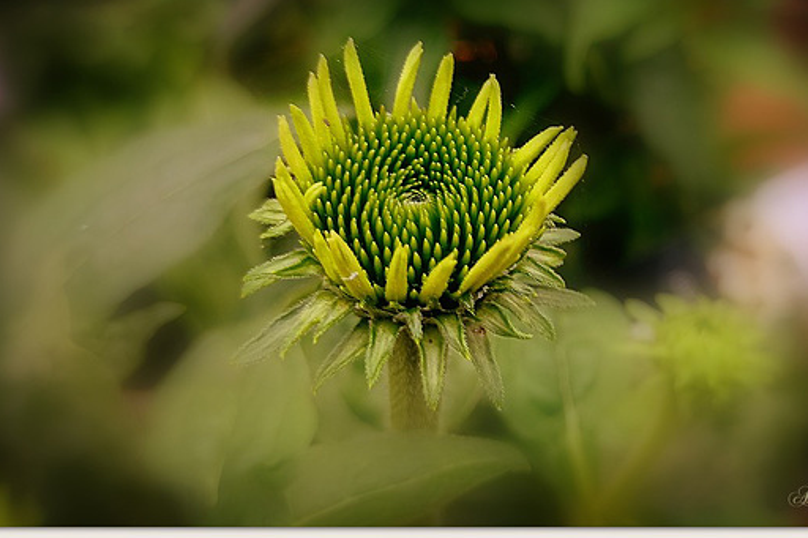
**Question:** What's the minimum gripper opening that fits around the green sepal at (288, 328) (millimeters)? Roughly is fine.
**Answer:** approx. 4 mm

**Question:** What's the minimum gripper opening that fits around the flower center disc (millimeters)? Roughly is fine.
**Answer:** approx. 27 mm

**Question:** Depth estimate for the blurred green leaf at (142, 209), please. (in millimeters) Roughly is fine.
**Answer:** approx. 215 mm

